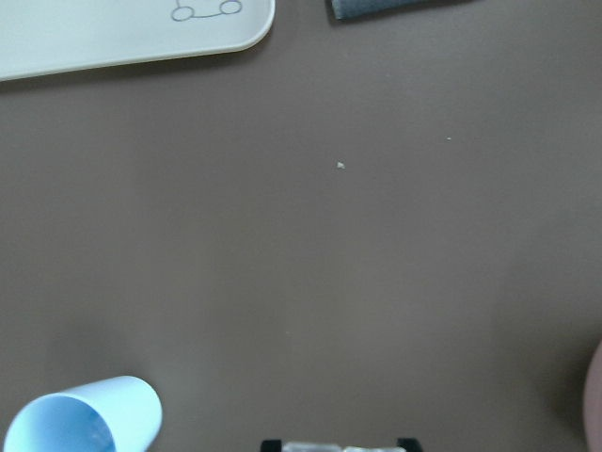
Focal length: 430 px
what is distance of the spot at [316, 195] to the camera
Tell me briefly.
Close to 0.338 meters.

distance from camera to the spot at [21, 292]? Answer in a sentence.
The depth is 0.364 meters.

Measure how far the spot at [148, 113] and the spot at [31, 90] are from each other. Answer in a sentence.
They're about 0.111 meters apart.

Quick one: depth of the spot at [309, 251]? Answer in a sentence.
The camera is 0.335 meters from the spot at [309, 251].

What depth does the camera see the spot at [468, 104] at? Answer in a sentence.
That's 0.329 meters.

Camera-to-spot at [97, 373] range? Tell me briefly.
0.349 meters or so.

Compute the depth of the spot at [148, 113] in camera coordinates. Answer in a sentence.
I'd estimate 0.362 meters.

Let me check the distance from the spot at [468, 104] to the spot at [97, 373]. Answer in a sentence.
It comes to 0.360 meters.

